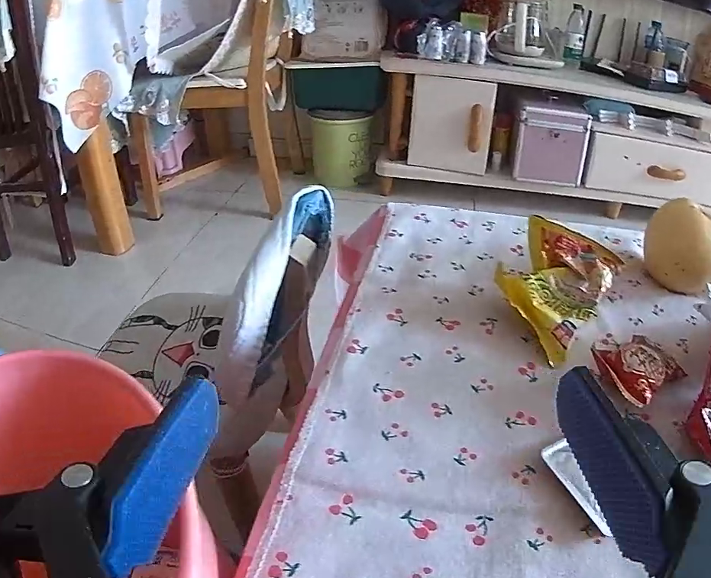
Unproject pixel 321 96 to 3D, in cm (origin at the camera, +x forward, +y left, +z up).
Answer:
(138.9, 11.2, 60.4)

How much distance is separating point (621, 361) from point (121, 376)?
27.6cm

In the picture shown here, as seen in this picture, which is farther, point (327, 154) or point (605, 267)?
point (327, 154)

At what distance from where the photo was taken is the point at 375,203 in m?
1.428

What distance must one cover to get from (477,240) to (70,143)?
104.5cm

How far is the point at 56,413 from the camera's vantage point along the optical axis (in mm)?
227

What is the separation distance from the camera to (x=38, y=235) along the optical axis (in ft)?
4.314

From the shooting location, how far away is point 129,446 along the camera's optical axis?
8.3 cm

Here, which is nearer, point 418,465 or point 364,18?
point 418,465

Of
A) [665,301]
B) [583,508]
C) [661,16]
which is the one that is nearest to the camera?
[583,508]

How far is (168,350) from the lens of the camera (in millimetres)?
561

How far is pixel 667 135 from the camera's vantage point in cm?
115.3

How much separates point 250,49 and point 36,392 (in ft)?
3.620

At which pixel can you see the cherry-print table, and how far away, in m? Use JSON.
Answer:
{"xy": [432, 576], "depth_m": 0.179}

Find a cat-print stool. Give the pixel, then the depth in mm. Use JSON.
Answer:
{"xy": [172, 340], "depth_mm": 576}

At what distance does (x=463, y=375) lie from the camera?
0.280 metres

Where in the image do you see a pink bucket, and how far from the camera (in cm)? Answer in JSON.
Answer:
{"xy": [4, 439], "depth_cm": 21.7}

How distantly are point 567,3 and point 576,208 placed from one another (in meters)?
0.703

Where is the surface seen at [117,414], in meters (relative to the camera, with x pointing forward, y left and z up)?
(0.214, 0.123, -0.067)

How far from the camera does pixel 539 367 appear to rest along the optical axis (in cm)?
28.2
